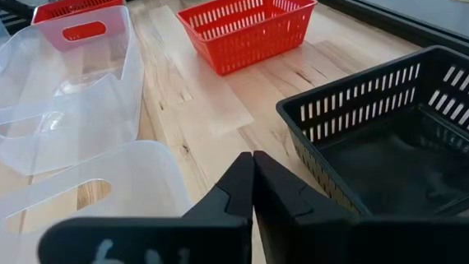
Suppose the black basket near [388, 125] and a cup placed at the exact middle of the image trade positions. Which way does the cup travel, right or left? Right.
Pushing it toward the image centre, which direction does the black basket near [388, 125] go: right or left? Left.
